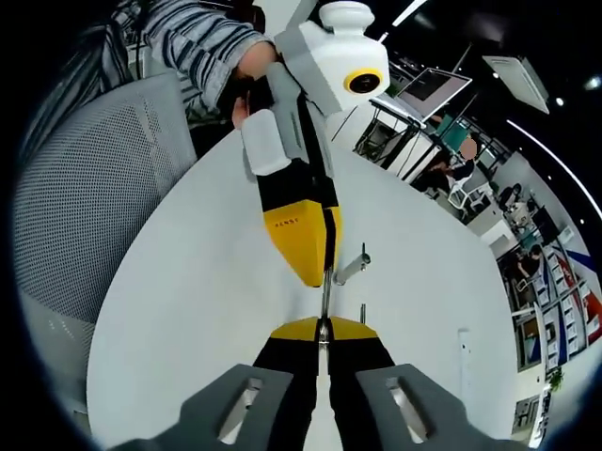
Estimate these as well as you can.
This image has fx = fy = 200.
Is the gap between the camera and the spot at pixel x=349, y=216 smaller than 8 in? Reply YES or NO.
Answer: NO
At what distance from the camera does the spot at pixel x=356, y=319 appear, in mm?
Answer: Around 228 mm
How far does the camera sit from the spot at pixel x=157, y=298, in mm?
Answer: Around 144 mm
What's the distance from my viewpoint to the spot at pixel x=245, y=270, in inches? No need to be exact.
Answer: Around 8 in
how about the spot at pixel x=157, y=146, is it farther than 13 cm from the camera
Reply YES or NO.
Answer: YES
